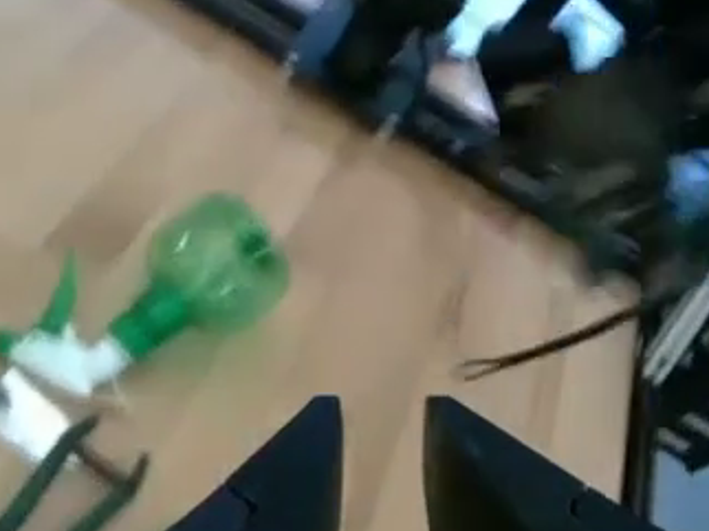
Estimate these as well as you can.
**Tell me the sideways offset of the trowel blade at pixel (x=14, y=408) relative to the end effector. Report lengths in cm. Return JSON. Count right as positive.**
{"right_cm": -18.5}

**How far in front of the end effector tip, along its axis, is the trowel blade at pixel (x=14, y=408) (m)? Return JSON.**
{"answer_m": 0.271}

